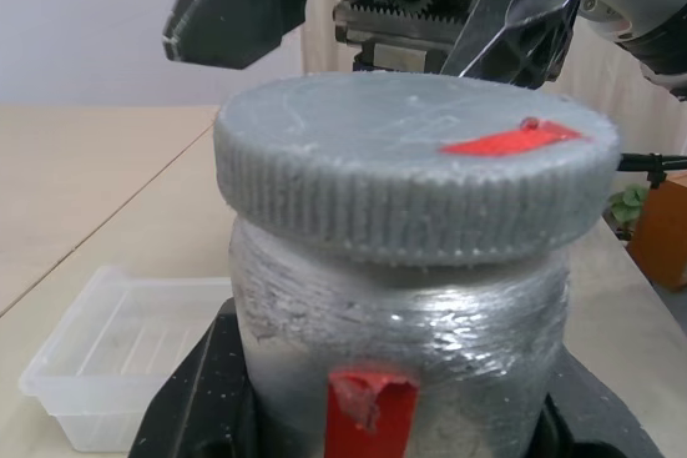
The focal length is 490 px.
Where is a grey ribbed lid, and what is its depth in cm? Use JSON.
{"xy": [385, 205], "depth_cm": 4.9}
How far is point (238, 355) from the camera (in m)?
0.069
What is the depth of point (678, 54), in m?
0.233
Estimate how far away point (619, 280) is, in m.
0.313
